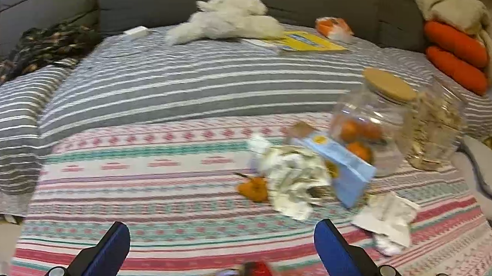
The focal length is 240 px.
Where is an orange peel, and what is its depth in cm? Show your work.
Position in the image: (254, 190)
Endpoints: (251, 200), (254, 177)
Apparent span = √((254 − 251)² + (200 − 177)²) = 23 px
Actual span ≈ 2.7 cm
Distance = focal length × actual span ÷ apparent span = 240 × 2.7 ÷ 23 = 28.2 cm
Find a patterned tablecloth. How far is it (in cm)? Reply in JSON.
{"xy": [159, 182], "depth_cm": 28.3}
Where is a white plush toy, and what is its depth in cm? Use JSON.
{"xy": [227, 17], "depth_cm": 47.0}
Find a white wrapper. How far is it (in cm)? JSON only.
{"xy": [389, 218], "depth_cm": 21.1}
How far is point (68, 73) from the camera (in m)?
0.508
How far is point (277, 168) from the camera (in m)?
0.243
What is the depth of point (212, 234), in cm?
23.6
